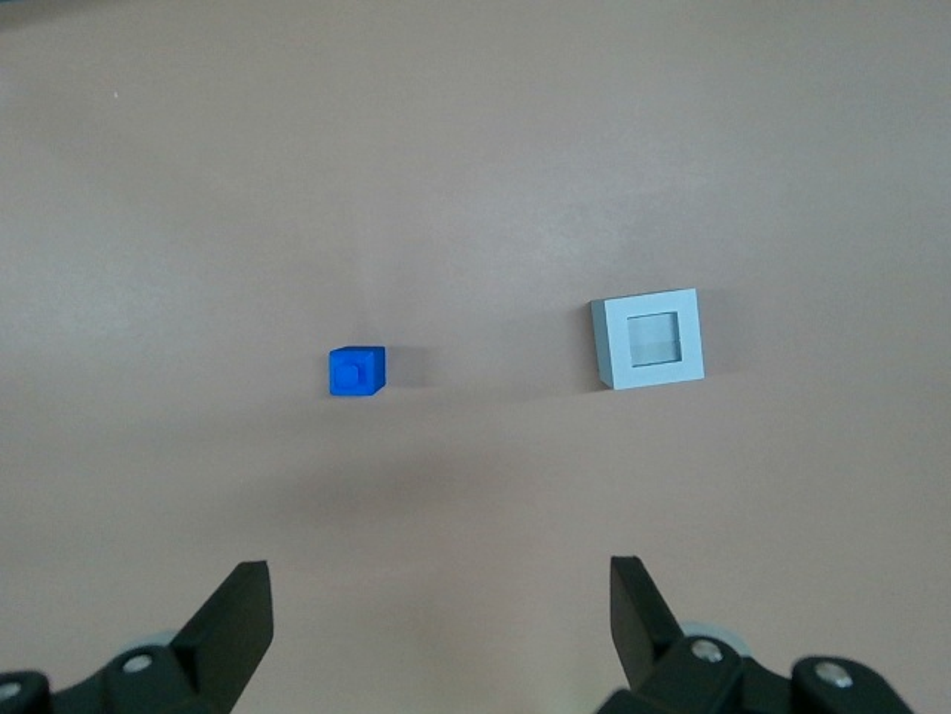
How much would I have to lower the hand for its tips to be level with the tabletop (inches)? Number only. 19.5
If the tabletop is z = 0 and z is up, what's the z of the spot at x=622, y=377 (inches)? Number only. 3.0
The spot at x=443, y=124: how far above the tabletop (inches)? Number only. 0.0
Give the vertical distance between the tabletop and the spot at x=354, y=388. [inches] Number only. 2.9
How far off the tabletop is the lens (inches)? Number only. 25.3
